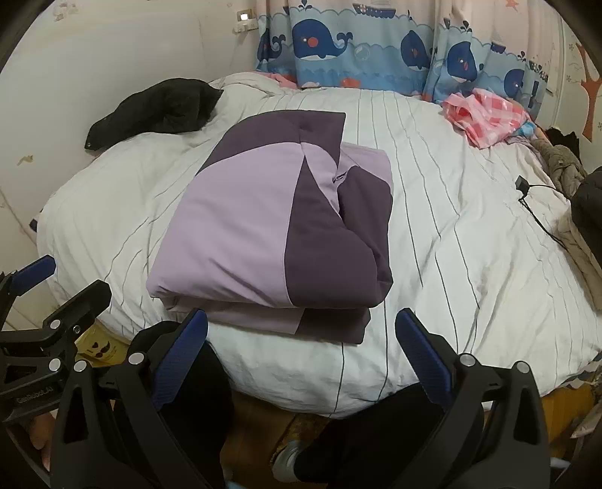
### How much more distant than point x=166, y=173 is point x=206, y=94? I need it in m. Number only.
0.101

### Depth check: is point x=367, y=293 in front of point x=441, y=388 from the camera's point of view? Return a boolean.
false

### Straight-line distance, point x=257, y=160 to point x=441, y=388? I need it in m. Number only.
0.263

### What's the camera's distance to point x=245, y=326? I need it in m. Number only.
0.235

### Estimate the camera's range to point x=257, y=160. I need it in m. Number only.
0.249

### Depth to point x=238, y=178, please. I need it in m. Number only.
0.240

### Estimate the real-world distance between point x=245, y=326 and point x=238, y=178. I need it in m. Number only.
0.163

